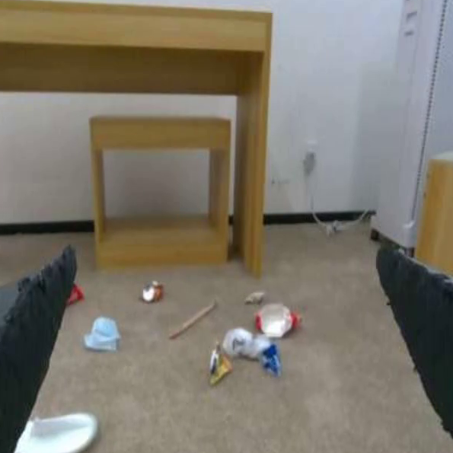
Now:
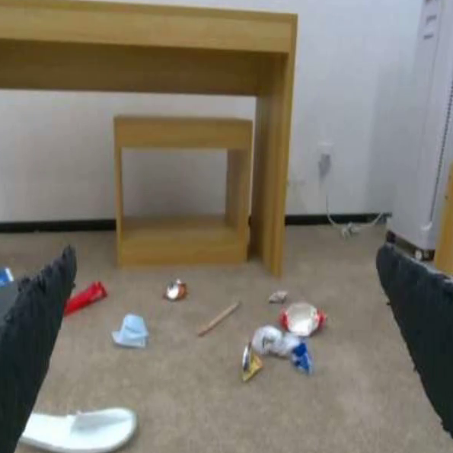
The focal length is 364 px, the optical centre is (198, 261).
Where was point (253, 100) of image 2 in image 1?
[233, 99]
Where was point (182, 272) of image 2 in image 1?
[160, 274]
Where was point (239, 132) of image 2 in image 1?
[219, 132]
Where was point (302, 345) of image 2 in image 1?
[272, 347]
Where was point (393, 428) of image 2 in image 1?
[358, 431]
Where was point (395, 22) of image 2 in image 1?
[378, 19]
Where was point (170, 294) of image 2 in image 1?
[146, 296]
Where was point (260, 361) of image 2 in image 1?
[230, 363]
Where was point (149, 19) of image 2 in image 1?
[122, 19]
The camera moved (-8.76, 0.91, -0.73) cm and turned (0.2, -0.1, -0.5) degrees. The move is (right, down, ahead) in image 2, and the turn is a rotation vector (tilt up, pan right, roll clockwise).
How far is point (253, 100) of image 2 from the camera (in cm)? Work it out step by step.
Same point in image 1: (233, 99)
Lens distortion: small, but non-square pixels can throw off triangulation
Depth ≈ 201.6 cm
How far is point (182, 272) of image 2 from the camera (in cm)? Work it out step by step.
Same point in image 1: (160, 274)
Lens distortion: small
Without the rotation = (160, 274) rotated by (-0.2, 0.1, 0.5) degrees = (161, 275)
Parallax in x = 161 - 182 = -21 px
Pixels from centre = 161 - 198 = -37 px
Depth = (focal length · move right - pixels from centre · move ahead) / parallax = (364 · (-8.76) - (-37) · (-0.73)) / (-21) = (-3188.64 - 27.01) / (-21) = -3215.65 / (-21) = 153.1 cm
